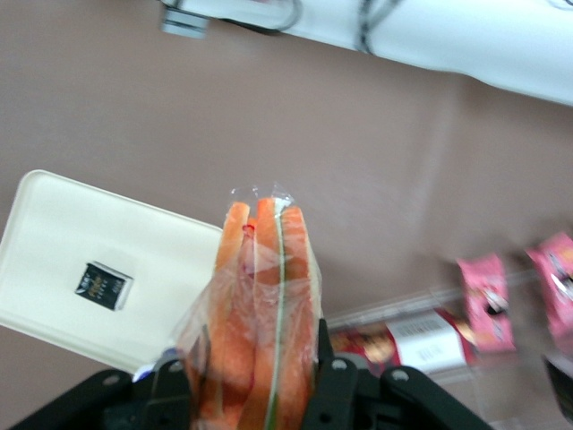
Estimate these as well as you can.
Report fingertip-to-sandwich near (x=260, y=313) range.
3.8 centimetres
